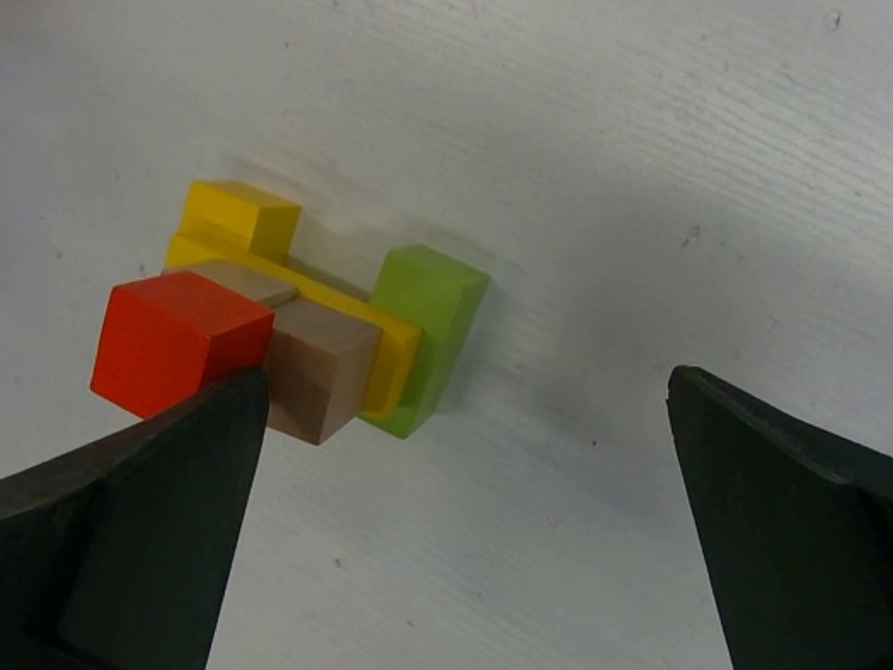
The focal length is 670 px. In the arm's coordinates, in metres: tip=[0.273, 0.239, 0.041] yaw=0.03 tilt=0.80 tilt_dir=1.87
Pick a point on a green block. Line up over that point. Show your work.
Green block: pixel (426, 288)
Going straight down, the gripper lands at: (521, 326)
Gap right in the image ≈ -0.021 m
Gap up in the image ≈ 0.014 m
Image right, in the arm's axes = (cos(yaw), sin(yaw)) = (cos(0.03), sin(0.03)) = (1.000, 0.030)
Image up, in the arm's axes = (-sin(yaw), cos(yaw)) = (-0.030, 1.000)
Move = gap right · image right + gap up · image up = -0.021 · (1.000, 0.030) + 0.014 · (-0.030, 1.000) = (-0.021, 0.013) m
New position = tip + move = (0.273, 0.239) + (-0.021, 0.013) = (0.252, 0.252) m
Length of the move = √((-0.021)² + 0.013²) = 0.025 m
Lined up before the move (within 0.02 m)? 0.025 ≥ 0.02, so no
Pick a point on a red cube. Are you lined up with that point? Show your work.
Red cube: pixel (181, 331)
Going straight down, the gripper lands at: (521, 326)
Gap right in the image ≈ -0.055 m
Gap up in the image ≈ 0.011 m
Image right, in the arm's axes = (cos(yaw), sin(yaw)) = (cos(0.03), sin(0.03)) = (1.000, 0.030)
Image up, in the arm's axes = (-sin(yaw), cos(yaw)) = (-0.030, 1.000)
Move = gap right · image right + gap up · image up = -0.055 · (1.000, 0.030) + 0.011 · (-0.030, 1.000) = (-0.055, 0.009) m
New position = tip + move = (0.273, 0.239) + (-0.055, 0.009) = (0.218, 0.248) m
Length of the move = √((-0.055)² + 0.009²) = 0.056 m
Lined up (within 0.02 m)? 0.056 ≥ 0.02, so no
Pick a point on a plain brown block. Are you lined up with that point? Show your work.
Plain brown block: pixel (321, 352)
Going straight down, the gripper lands at: (521, 326)
Gap right in the image ≈ -0.034 m
Gap up in the image ≈ 0.003 m
Image right, in the arm's axes = (cos(yaw), sin(yaw)) = (cos(0.03), sin(0.03)) = (1.000, 0.030)
Image up, in the arm's axes = (-sin(yaw), cos(yaw)) = (-0.030, 1.000)
Move = gap right · image right + gap up · image up = -0.034 · (1.000, 0.030) + 0.003 · (-0.030, 1.000) = (-0.034, 0.002) m
New position = tip + move = (0.273, 0.239) + (-0.034, 0.002) = (0.239, 0.241) m
Length of the move = √((-0.034)² + 0.002²) = 0.034 m
Lined up (within 0.02 m)? 0.034 ≥ 0.02, so no
